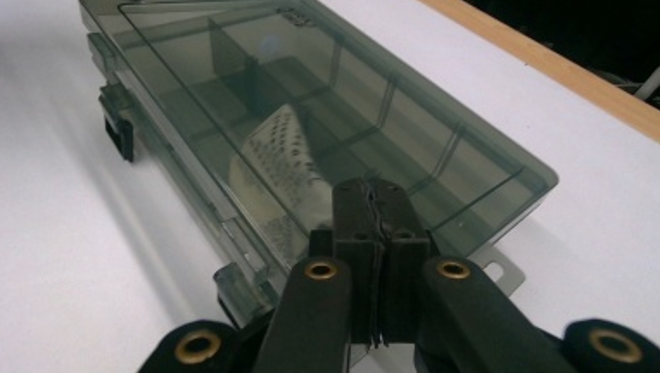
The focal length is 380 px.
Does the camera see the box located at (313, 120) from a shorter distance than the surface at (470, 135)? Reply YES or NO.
NO
